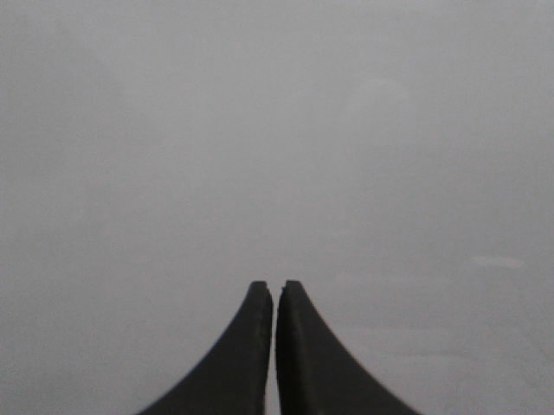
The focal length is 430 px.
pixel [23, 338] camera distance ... 245 mm
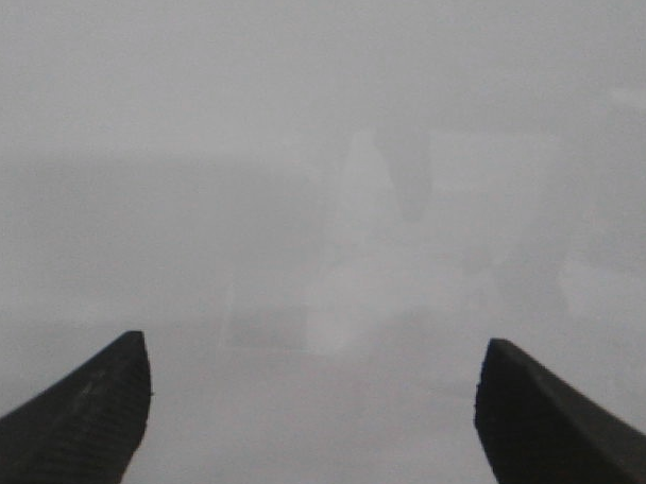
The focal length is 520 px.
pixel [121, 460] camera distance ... 99 mm
